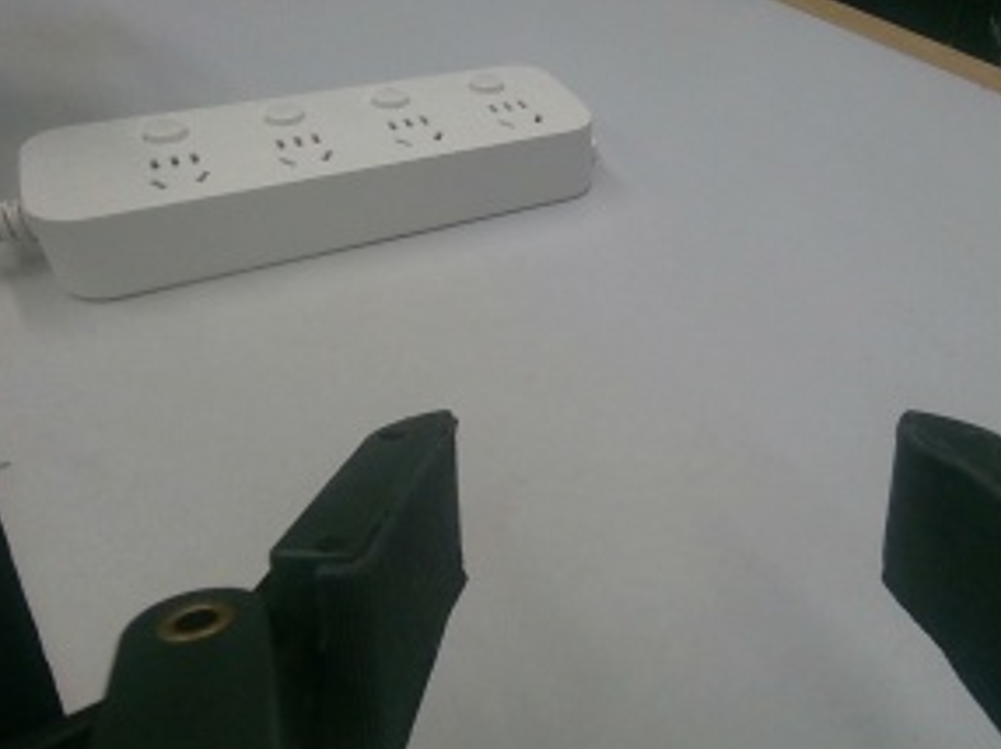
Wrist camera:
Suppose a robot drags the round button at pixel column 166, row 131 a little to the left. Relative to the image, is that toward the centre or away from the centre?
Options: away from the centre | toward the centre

away from the centre

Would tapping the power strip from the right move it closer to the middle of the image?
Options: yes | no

no

